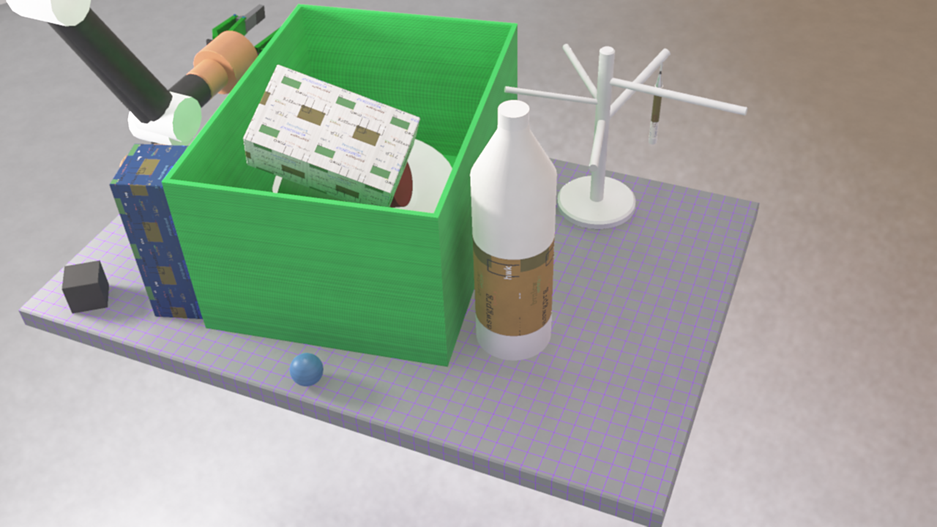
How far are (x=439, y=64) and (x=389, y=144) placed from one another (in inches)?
12.39

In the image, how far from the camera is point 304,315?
1.11 m

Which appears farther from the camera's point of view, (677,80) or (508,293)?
(677,80)

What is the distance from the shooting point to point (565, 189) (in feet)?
4.35

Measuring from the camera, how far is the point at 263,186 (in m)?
1.27

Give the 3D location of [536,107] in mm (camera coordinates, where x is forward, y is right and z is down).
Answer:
(2672, 187, -428)

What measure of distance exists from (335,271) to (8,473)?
1.11 m

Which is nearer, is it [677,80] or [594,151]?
[594,151]

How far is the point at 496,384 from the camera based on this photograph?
1.09 metres

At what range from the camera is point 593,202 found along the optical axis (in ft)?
4.28

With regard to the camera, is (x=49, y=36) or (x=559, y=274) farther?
(x=49, y=36)

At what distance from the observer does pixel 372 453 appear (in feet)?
5.98

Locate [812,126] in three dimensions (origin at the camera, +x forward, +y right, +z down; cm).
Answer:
(256.2, 90.4, -35.8)

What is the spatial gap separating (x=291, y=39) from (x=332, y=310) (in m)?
0.41

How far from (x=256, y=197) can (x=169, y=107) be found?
1.094 feet

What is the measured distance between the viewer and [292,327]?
113.1 centimetres

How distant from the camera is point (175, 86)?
4.283 feet
